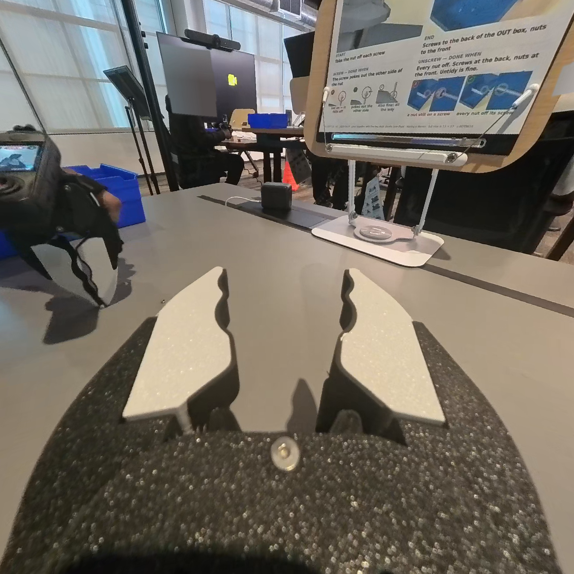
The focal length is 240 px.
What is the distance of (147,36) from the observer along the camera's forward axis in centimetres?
392.7

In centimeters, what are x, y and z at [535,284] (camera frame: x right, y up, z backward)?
(36.3, 0.4, -35.2)

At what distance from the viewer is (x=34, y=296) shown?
0.326 metres

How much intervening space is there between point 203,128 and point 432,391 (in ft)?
9.019

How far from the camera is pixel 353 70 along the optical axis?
37.3cm

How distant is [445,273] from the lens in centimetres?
37.6

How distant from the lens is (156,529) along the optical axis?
3.9 centimetres

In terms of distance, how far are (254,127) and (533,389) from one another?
241.9cm

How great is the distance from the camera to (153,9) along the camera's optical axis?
3900 mm

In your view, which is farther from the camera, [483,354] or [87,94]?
[87,94]

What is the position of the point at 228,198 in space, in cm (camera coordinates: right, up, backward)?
(-17.6, 26.9, -73.0)

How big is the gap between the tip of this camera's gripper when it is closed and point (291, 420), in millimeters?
127

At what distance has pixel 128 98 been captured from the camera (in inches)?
65.55

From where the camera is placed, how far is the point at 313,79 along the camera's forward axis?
1.371 ft

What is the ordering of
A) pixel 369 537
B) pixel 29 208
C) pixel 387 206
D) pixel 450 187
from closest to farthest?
pixel 369 537 → pixel 29 208 → pixel 450 187 → pixel 387 206

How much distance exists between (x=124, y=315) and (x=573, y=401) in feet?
1.503

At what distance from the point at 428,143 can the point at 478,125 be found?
5.6cm

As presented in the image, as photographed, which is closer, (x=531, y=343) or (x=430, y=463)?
(x=430, y=463)

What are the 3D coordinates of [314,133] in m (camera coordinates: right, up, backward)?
(0.051, 0.284, -0.447)

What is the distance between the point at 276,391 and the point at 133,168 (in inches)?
220.74

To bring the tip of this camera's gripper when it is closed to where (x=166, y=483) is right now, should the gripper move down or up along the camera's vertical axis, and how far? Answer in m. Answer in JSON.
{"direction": "down", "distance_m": 0.046}

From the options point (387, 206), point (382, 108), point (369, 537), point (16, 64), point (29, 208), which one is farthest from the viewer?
point (16, 64)

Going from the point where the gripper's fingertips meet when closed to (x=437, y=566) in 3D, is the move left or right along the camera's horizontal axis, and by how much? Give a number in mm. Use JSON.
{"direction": "right", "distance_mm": 23}

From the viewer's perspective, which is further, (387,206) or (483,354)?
(387,206)

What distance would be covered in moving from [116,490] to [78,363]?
0.867ft

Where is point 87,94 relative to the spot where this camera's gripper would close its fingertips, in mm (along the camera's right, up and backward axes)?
(-3142, 3015, -3648)

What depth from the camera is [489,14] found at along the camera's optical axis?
0.273 m
